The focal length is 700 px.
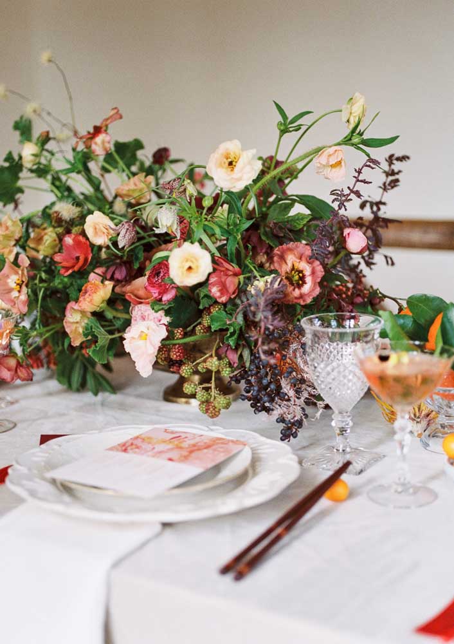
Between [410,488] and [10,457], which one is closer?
[410,488]

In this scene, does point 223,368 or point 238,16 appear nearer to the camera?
point 223,368

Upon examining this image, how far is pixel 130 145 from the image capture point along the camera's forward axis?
1.39 metres

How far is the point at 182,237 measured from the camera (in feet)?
3.43

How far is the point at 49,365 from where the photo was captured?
4.63 feet

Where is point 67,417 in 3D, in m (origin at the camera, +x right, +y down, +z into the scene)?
(-0.27, 0.16, 1.17)

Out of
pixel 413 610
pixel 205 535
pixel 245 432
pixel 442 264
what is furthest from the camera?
pixel 442 264

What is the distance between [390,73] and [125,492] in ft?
8.25

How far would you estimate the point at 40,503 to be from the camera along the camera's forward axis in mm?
723

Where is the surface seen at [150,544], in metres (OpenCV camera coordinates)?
(-0.08, 0.22, 0.69)

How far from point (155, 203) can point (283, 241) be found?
9.0 inches

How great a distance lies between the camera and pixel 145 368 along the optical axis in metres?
1.03

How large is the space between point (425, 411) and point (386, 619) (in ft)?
1.51

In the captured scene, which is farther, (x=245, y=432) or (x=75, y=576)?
(x=245, y=432)

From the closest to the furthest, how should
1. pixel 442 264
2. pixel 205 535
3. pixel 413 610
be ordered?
pixel 413 610
pixel 205 535
pixel 442 264

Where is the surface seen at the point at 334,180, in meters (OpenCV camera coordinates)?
(0.16, -0.21, 1.03)

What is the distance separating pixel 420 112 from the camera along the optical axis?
2781 mm

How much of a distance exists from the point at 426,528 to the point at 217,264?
1.54 ft

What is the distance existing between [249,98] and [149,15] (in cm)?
62

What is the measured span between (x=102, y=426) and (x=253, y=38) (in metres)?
2.43

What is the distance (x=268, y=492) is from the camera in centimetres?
73

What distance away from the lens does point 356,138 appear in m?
1.01

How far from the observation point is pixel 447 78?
2.70 m
